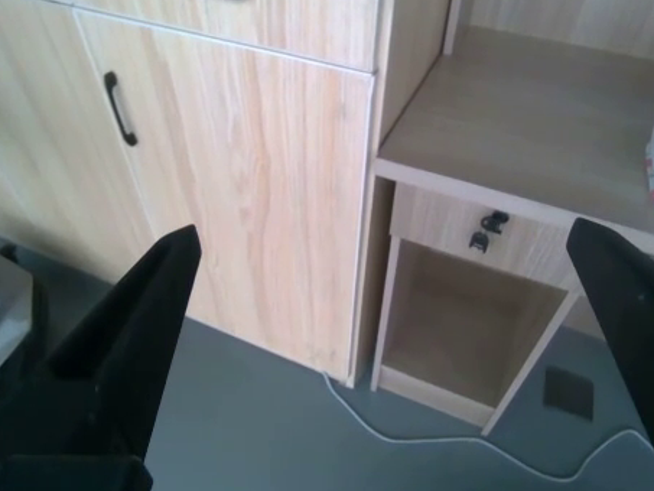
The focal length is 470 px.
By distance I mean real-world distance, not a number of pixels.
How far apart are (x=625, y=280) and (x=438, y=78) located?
706 millimetres

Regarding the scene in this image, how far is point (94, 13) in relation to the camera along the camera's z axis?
0.65m

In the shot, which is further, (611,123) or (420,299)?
(420,299)

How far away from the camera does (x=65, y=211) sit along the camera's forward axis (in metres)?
1.05

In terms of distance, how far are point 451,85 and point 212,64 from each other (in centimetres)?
35.9

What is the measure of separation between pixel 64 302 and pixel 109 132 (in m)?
0.64

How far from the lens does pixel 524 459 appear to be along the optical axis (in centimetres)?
100.9

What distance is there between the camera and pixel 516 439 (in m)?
1.03

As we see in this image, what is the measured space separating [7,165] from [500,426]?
1.21 metres

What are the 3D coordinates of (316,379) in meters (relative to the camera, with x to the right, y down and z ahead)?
(-0.022, 0.319, 1.119)

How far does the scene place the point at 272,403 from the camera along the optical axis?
3.550ft

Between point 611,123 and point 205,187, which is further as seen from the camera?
point 205,187

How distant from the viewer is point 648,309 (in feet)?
0.31

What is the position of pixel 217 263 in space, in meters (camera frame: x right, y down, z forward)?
(-0.213, 0.037, 0.934)

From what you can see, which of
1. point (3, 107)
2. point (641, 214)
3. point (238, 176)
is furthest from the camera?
point (3, 107)

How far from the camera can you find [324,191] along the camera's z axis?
0.69 metres

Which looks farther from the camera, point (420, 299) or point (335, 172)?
point (420, 299)

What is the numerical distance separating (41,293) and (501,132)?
979 millimetres

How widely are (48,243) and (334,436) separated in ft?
2.78

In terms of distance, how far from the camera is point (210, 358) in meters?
1.15

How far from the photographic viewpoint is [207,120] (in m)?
0.69

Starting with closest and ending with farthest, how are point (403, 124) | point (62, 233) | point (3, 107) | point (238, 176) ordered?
point (403, 124) < point (238, 176) < point (3, 107) < point (62, 233)

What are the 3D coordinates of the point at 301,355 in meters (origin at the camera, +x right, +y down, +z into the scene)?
(-0.056, 0.248, 1.050)
